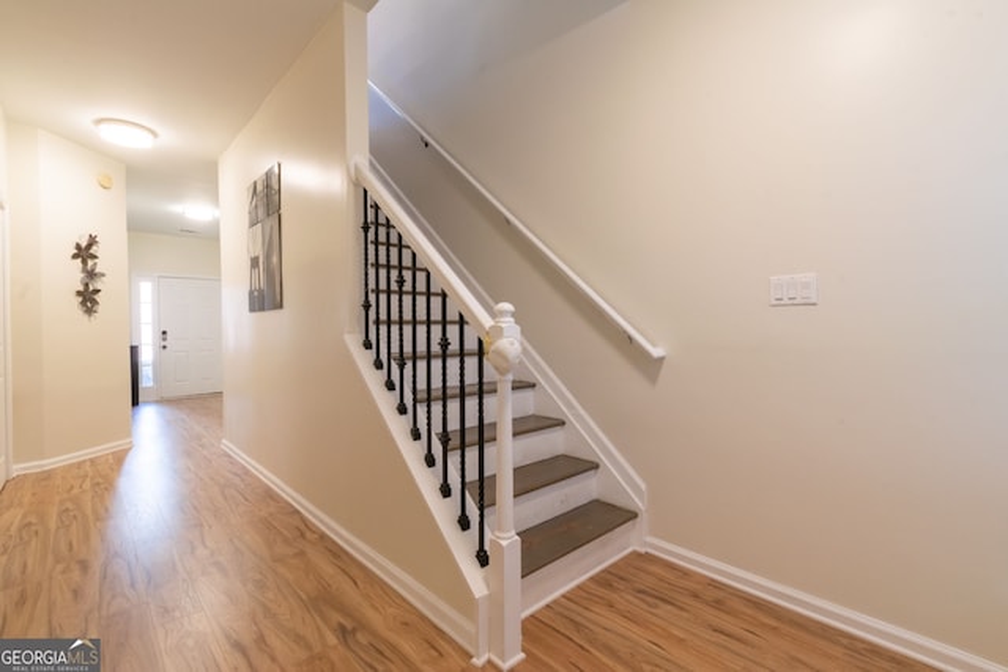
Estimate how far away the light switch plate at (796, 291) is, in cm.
165.2
